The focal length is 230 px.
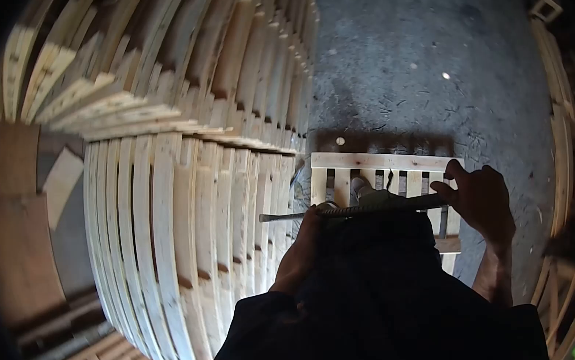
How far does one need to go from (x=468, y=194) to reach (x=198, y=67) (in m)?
0.719

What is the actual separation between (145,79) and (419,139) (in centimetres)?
149.3

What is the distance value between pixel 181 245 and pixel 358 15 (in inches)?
79.67

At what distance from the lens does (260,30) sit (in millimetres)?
779

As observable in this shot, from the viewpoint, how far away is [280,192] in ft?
4.699

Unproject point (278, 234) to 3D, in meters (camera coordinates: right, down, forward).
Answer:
(-0.064, 0.347, 1.426)

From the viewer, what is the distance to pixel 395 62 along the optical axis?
1358mm

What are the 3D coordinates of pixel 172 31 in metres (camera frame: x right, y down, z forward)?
(-0.339, -0.407, 0.469)

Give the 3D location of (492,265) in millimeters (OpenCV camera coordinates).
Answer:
(296, 128, 210)

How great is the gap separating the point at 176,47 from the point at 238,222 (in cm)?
79.7

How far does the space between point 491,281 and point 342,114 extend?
1.401m

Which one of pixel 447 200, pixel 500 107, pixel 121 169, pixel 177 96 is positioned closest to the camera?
pixel 447 200

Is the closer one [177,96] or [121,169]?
[177,96]

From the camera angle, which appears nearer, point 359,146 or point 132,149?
point 132,149

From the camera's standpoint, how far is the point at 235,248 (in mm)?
1049

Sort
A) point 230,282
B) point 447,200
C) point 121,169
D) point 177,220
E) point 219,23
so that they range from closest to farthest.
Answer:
1. point 447,200
2. point 219,23
3. point 177,220
4. point 121,169
5. point 230,282

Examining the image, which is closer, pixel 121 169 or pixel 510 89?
pixel 121 169

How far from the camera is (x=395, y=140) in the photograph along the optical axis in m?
1.345

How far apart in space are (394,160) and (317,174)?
488 mm

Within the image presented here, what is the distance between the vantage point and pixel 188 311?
0.721m

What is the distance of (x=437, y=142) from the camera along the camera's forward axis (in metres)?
1.253

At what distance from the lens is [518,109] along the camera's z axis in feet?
3.310

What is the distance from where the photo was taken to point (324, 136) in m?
1.495
